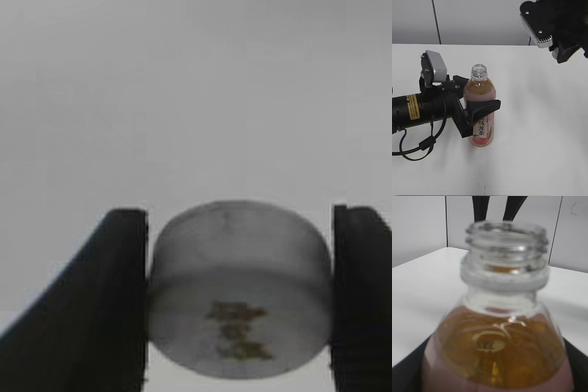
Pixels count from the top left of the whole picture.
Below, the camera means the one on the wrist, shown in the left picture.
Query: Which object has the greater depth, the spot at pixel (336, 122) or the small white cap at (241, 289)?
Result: the spot at pixel (336, 122)
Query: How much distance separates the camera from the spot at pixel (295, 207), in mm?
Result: 346mm
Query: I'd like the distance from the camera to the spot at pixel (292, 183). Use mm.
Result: 338mm
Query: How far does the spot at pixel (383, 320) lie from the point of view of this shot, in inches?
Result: 3.4in
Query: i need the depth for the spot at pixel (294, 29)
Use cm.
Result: 29.7cm
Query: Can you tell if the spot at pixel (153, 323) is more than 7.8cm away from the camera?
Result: yes
